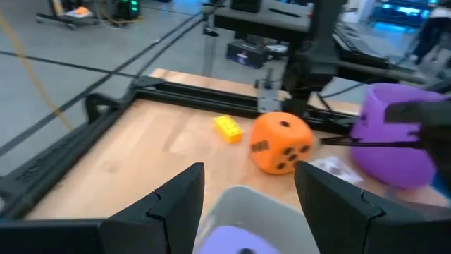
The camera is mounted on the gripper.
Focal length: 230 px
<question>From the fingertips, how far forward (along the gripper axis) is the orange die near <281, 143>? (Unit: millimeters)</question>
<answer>222 mm</answer>
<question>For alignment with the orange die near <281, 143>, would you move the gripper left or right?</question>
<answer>Right</answer>
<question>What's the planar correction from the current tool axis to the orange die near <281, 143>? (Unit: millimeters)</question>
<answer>Right: 71 mm; down: 83 mm</answer>
